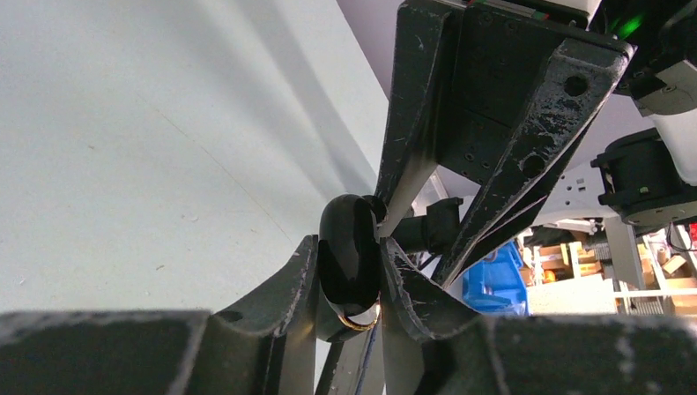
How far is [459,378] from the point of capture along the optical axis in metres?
0.047

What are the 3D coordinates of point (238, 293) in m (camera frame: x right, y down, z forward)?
(-0.110, 0.096, 0.382)

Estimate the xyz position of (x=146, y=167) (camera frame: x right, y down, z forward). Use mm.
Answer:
(-172, -26, 326)

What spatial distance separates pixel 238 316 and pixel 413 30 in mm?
128

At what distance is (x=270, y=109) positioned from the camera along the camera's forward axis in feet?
1.557

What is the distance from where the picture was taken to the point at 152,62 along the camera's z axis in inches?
13.80

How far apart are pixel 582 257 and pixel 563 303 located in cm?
58.1

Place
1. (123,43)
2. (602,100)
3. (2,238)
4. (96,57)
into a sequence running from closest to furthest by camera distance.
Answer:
(602,100), (2,238), (96,57), (123,43)

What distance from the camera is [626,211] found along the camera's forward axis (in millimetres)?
408

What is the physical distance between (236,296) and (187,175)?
127 mm

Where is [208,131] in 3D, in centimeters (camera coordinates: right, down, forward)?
(-14.2, -6.7, 38.9)

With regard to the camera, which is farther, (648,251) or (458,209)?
(648,251)

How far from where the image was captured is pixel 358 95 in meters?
0.678

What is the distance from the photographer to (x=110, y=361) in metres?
0.032

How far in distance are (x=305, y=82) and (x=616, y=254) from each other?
1.059m

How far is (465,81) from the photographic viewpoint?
16.9 centimetres

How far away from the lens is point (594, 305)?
3.602 meters

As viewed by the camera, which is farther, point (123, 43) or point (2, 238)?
point (123, 43)

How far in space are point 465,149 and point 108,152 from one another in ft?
0.896

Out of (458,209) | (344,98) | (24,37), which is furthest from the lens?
(344,98)

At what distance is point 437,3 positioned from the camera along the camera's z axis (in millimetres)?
151

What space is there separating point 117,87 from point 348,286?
0.294m

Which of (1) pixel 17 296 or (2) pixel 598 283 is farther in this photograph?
(2) pixel 598 283
